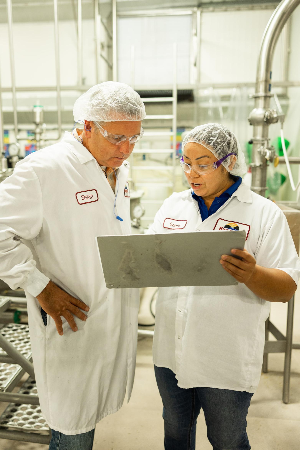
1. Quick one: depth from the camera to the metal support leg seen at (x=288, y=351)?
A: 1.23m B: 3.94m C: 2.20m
C
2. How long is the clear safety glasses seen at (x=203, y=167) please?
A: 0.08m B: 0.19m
B
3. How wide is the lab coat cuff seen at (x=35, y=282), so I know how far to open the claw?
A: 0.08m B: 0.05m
A
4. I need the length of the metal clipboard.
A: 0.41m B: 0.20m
A
